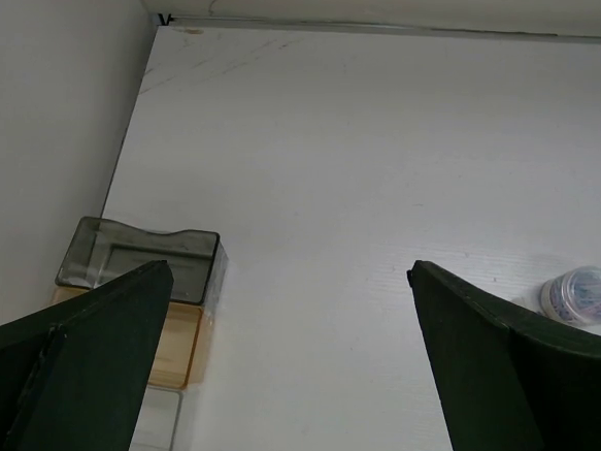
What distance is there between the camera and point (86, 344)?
9.4 centimetres

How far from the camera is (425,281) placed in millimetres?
132

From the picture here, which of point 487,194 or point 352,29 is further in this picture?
point 352,29

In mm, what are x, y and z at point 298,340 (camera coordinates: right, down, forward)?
(-2, 127, 447)

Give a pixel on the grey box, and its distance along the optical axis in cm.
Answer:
(138, 252), 48.9 cm

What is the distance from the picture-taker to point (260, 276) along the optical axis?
1.561ft

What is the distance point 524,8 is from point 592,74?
0.13 metres

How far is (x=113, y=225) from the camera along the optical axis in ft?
1.45

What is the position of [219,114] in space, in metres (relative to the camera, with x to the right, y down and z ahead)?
(-0.113, -0.154, 0.560)

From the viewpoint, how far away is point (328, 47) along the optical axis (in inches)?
23.29

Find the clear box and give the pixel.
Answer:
[161,436]

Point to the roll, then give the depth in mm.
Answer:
(582, 294), 406 mm

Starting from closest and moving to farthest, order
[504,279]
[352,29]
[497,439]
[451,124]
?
1. [497,439]
2. [504,279]
3. [451,124]
4. [352,29]

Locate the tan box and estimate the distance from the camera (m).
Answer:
(176, 345), 0.450 m

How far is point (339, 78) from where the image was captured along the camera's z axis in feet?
1.87

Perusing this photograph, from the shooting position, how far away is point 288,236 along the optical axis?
1.610 ft

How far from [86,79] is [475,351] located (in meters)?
0.57

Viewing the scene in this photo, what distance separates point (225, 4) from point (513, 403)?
67.7 centimetres

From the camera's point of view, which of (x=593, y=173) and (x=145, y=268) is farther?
(x=593, y=173)

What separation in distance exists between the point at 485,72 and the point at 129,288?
1.935 ft

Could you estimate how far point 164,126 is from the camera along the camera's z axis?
558mm
